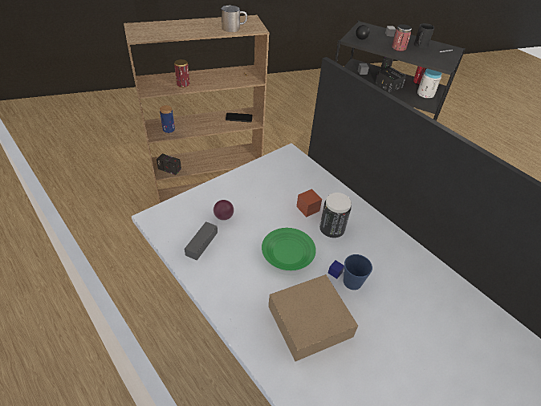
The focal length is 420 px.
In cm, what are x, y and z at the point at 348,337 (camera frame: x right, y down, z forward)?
(20.5, 35.2, 108.1)

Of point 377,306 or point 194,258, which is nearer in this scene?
point 377,306

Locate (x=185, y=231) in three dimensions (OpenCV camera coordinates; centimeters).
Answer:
(-26.9, 9.1, 132.1)

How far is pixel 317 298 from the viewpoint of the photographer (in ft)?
3.612

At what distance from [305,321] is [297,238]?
321mm

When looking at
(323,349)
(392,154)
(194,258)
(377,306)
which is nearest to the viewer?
(323,349)

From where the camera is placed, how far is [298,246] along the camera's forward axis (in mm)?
1296

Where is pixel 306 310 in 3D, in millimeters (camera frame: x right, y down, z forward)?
(93, 278, 1074)

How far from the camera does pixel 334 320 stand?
105.7 centimetres

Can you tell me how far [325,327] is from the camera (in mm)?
1042

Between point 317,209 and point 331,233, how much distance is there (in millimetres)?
120

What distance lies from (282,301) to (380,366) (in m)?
0.296

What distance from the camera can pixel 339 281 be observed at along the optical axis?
47.98 inches

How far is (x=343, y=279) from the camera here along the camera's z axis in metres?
1.201

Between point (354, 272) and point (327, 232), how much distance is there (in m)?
0.158

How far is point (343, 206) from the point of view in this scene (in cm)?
125.1

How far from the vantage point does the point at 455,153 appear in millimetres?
1233

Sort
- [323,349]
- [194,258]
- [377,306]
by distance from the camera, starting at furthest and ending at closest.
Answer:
[194,258] > [377,306] > [323,349]

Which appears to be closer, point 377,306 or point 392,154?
point 377,306

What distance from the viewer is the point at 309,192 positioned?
1.395 meters

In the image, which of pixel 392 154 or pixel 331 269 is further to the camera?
pixel 392 154

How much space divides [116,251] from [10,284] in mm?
550

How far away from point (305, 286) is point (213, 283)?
0.265 metres
